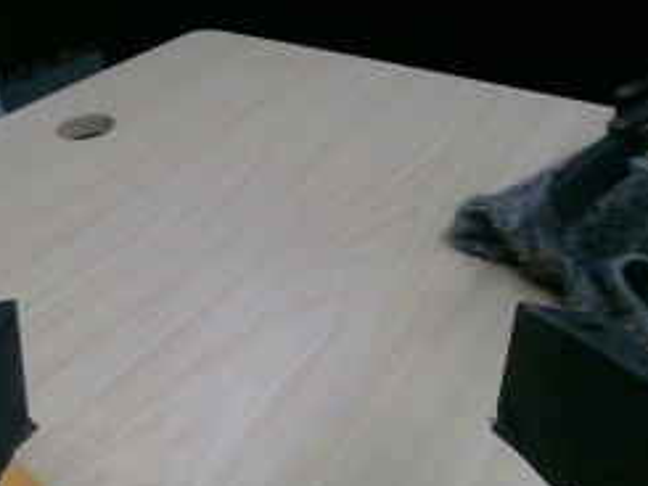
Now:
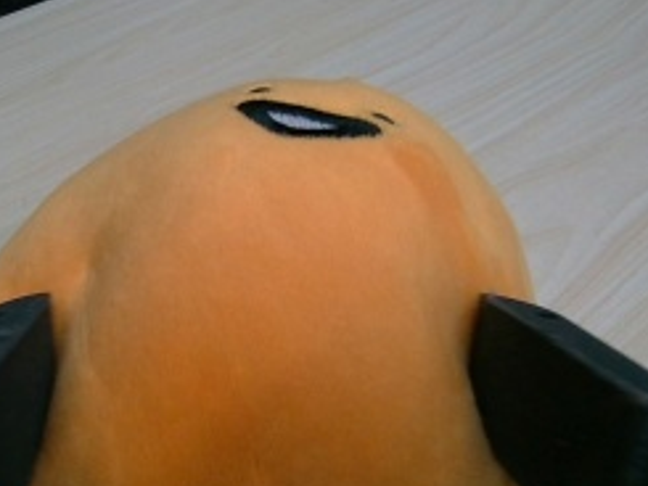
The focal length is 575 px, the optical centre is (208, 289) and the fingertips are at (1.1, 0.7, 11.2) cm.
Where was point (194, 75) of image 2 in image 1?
out of view
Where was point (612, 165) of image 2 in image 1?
[263, 345]
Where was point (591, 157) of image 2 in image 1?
[248, 339]
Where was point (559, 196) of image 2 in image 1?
[218, 385]
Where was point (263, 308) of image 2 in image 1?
out of view
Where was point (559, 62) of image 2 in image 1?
[235, 243]
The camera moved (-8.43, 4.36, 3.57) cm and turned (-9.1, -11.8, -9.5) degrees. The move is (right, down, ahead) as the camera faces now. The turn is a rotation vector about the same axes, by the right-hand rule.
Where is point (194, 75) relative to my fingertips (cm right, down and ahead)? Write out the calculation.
Same point in image 1: out of view, so can't triangulate
Depth ~ 31.8 cm
Right of the camera = (x - centre x) * depth / focal length = (194 - 208) * 31.8 / 575 = -0.8 cm
Down from the camera = (y - centre y) * depth / focal length = (75 - 289) * 31.8 / 575 = -11.8 cm
From the fingertips = (right, down, depth) - fingertips = (-0.8, -11.8, 31.8) - (1.1, 0.7, 11.2) = (-1.9, -12.5, 20.6) cm
If I closed now, would that point be between the fingertips? no
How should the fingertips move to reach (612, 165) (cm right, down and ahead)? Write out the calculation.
Same point in image 1: (263, 345)
Lens distortion: small
With the camera's turn undone = (263, 345) rotated by (9.1, 11.8, 9.5) degrees = (383, 273)
Parallax in x = 383 - 612 = -229 px
Pixels from centre = 383 - 208 = 175 px
Depth = (focal length * move right - pixels from centre * move ahead) / parallax = (575 * (-8.43) - 175 * 3.57) / (-229) = (-4847.25 - 624.75) / (-229) = -5472 / (-229) = 23.9 cm
Right of the camera ~ 17.0 cm
Down from the camera ~ -5.2 cm
From the fingertips = (right, down, depth) - fingertips = (17.0, -5.2, 23.9) - (1.1, 0.7, 11.2) = (15.9, -5.9, 12.7) cm
If I closed now, would that point be between the fingertips? no
